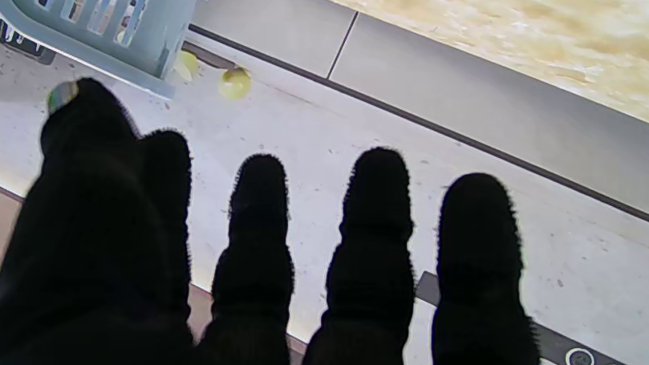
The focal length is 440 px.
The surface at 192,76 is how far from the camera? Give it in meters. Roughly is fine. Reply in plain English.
From where the picture was taken, the surface at 192,76 is about 0.57 meters away.
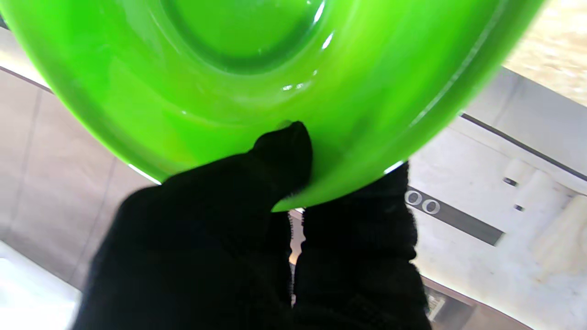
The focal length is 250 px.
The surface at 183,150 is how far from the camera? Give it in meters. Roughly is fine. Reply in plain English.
From where the picture was taken, the surface at 183,150 is about 0.14 meters away.
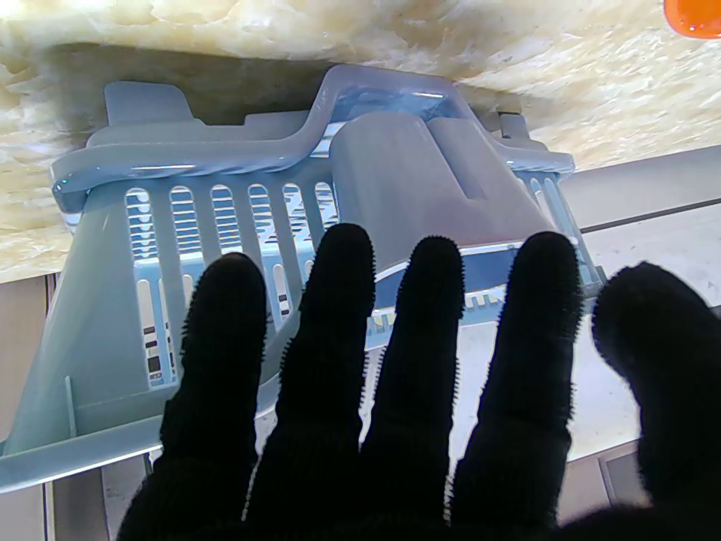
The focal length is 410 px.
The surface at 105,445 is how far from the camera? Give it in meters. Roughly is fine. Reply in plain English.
From where the picture was taken, the surface at 105,445 is about 0.17 meters away.
